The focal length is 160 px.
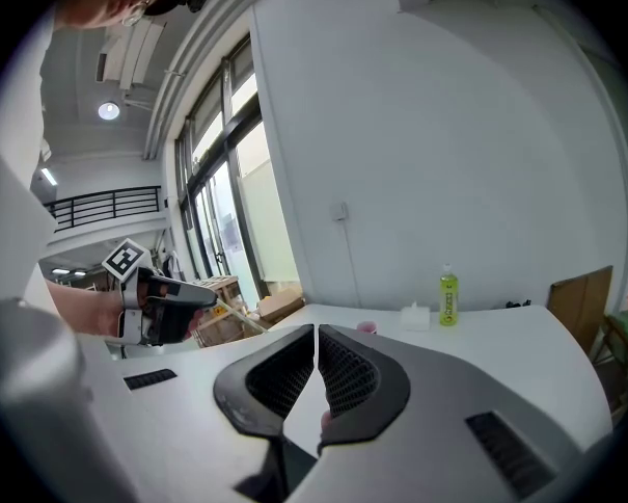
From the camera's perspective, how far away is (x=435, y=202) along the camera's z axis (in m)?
0.544

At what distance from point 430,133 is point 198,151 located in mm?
3652

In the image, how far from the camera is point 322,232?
0.870 meters

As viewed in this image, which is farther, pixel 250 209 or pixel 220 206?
pixel 220 206

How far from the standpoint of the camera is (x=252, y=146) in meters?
1.514

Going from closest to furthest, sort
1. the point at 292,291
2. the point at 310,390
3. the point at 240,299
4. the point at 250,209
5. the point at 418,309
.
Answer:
the point at 310,390
the point at 418,309
the point at 292,291
the point at 240,299
the point at 250,209

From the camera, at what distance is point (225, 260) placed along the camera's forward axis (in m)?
2.186

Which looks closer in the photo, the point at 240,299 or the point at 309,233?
the point at 309,233

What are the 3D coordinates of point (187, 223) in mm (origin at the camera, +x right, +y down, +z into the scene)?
(-2980, -633, 3095)

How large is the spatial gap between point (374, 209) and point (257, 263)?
4.812 feet

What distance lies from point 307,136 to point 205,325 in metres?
1.697

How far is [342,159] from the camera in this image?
720 millimetres

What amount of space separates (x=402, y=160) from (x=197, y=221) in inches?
133.27

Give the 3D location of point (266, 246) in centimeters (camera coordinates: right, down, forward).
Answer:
(-51.1, -4.9, 164.1)

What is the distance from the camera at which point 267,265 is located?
1.701 meters

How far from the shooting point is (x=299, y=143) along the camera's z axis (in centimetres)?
82.4

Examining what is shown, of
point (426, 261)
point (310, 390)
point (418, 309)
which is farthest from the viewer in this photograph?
point (426, 261)

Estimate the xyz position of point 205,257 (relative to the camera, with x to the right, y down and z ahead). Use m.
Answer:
(-2.098, 0.118, 2.687)

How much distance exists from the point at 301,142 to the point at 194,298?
0.948 meters

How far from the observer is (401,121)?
0.528m

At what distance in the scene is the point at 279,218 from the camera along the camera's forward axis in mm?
1427

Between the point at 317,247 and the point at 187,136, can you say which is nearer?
the point at 317,247

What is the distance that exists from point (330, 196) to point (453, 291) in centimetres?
68.0
